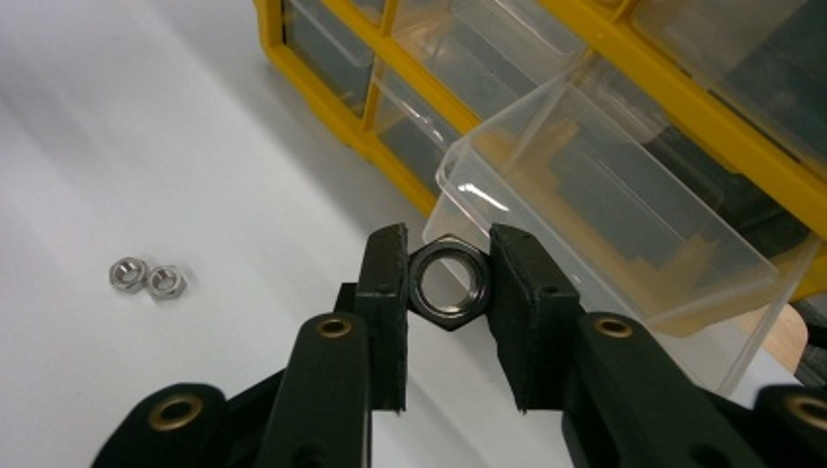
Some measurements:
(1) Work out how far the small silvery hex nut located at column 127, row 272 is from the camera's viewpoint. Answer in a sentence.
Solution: The distance between the lens and the small silvery hex nut located at column 127, row 272 is 28.9 cm.
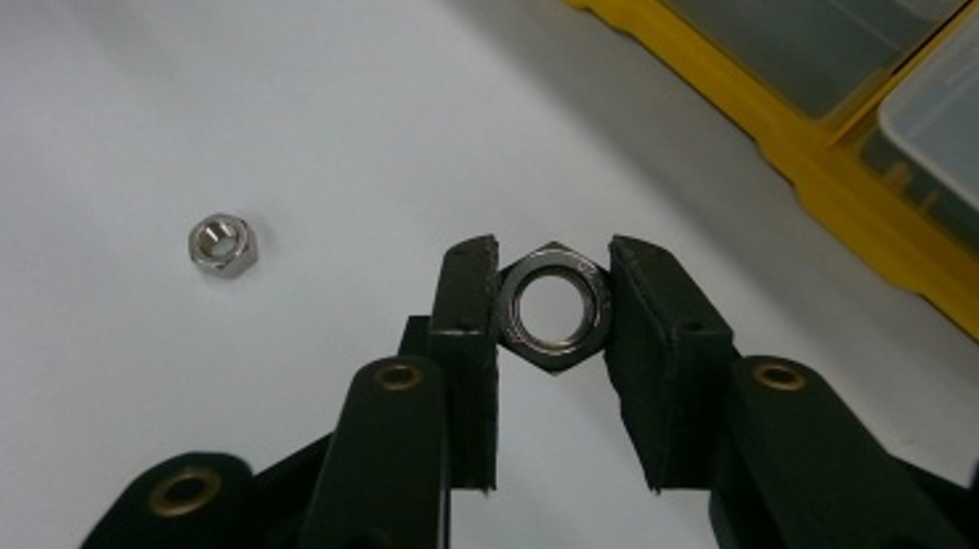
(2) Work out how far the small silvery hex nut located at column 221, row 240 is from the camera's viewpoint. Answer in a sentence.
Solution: The distance between the lens and the small silvery hex nut located at column 221, row 240 is 21.8 cm.
